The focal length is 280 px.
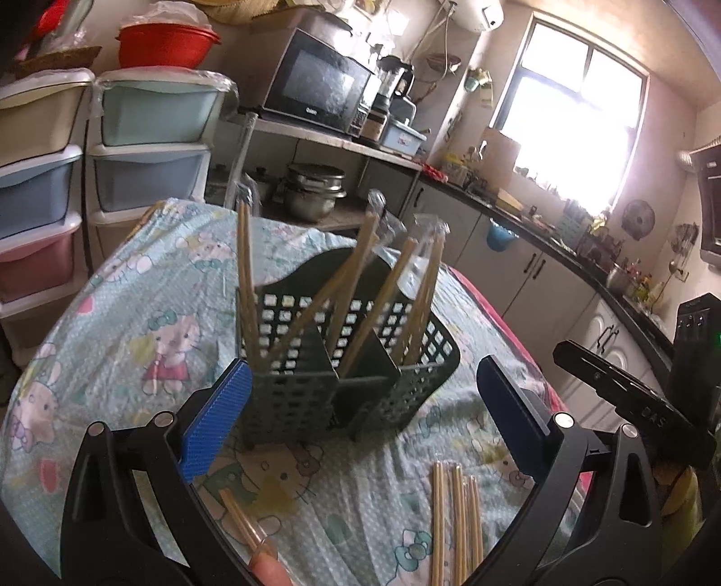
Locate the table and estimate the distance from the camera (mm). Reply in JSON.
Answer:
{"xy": [135, 289], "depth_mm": 275}

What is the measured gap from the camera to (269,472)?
0.182m

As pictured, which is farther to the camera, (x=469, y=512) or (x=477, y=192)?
(x=477, y=192)

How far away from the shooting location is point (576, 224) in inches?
58.02

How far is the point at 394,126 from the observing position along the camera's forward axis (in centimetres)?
113.8

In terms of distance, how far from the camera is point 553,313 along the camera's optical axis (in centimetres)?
127.8

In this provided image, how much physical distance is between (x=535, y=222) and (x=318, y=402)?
177.7 centimetres

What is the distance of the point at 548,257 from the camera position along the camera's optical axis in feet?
4.051

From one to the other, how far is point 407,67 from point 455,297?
38.63 inches

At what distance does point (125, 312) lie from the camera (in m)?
0.240

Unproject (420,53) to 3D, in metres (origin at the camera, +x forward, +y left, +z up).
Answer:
(1.293, -0.396, 1.513)

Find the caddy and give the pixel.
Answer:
[343,361]

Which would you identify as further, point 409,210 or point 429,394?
point 409,210

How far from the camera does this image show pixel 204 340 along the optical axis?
10.55 inches

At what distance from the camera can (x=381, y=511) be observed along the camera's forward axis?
18.0cm

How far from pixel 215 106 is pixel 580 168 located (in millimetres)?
2210

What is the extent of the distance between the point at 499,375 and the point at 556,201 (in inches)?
81.93

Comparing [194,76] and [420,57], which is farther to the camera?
[420,57]

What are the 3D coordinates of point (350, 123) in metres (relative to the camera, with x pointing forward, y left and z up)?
(0.878, 0.031, 0.589)
